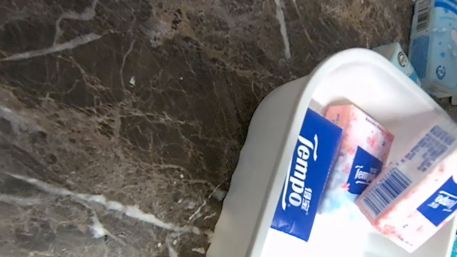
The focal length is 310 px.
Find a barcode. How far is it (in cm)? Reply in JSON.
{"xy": [392, 185], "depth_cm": 19.5}
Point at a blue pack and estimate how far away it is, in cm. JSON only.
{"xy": [316, 147], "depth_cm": 18.4}
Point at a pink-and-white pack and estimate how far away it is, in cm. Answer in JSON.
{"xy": [432, 177], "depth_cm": 18.1}
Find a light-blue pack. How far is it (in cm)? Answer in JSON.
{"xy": [442, 19], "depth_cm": 26.3}
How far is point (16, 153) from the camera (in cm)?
14.3
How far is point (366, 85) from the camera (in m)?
0.196
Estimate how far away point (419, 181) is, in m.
0.183
